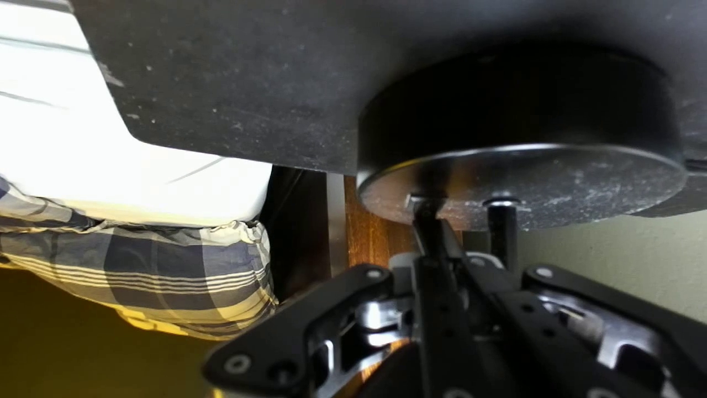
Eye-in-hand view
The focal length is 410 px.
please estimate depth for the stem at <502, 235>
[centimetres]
Looks like 15.8 cm.

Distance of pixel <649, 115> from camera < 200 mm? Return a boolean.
True

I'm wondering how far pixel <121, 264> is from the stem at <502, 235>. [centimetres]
roughly 65.9 cm

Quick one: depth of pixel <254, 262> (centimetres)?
Around 69.1 cm.

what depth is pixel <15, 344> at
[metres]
Looks like 1.219 m.

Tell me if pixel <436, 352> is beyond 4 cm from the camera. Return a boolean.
True

